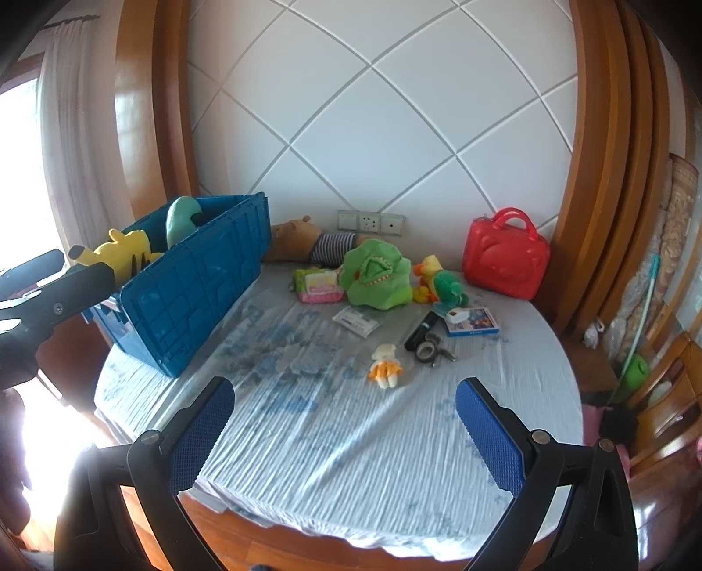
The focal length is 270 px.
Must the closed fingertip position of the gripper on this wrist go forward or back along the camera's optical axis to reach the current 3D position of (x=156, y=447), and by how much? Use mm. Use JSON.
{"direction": "back", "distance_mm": 69}

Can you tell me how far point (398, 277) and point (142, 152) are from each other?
3.801ft

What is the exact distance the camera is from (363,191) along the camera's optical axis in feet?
3.009

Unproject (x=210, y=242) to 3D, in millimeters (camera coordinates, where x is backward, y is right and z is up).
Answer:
(-570, -318, 136)

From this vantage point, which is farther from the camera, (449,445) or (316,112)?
(316,112)

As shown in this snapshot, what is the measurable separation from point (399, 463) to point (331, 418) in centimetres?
16.8

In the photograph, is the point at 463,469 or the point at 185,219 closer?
the point at 463,469

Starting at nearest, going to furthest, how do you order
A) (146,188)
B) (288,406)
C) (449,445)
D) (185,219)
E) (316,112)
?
(449,445) < (288,406) < (185,219) < (316,112) < (146,188)

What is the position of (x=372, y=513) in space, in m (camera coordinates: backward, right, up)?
(-0.358, 0.047, -0.368)

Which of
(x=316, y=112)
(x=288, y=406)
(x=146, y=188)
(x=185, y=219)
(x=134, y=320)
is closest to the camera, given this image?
(x=134, y=320)

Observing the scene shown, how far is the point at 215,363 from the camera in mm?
620

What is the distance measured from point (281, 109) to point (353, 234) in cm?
54.2

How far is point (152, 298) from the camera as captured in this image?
425 millimetres

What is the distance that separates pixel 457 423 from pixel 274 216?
973 millimetres

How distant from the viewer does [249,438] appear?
1.548 ft

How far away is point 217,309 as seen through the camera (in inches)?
25.36

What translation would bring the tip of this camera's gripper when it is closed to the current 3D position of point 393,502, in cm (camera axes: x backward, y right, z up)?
(-24.5, 8.3, -32.0)

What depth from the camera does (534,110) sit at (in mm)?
569

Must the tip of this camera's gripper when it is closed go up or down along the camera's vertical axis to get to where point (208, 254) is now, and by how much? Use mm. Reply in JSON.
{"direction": "up", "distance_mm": 143}

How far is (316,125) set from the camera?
79.5 centimetres

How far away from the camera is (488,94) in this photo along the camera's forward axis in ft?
1.953

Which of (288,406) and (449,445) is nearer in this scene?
(449,445)

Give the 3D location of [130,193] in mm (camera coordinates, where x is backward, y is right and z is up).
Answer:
(-909, -1029, 509)

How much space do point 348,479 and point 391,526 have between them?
12.3 centimetres

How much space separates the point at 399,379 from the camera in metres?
0.595

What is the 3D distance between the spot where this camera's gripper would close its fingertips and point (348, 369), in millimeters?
506

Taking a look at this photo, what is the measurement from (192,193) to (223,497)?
1075 millimetres
